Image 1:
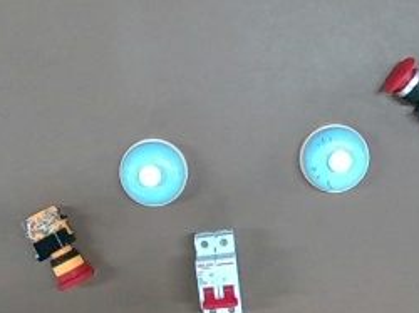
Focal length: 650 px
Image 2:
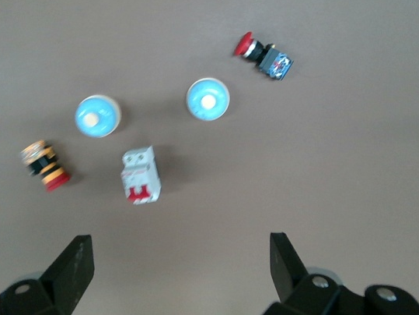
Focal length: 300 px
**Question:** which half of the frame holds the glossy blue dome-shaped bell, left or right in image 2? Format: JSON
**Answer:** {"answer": "left"}

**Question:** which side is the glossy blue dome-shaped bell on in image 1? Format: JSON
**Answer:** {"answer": "right"}

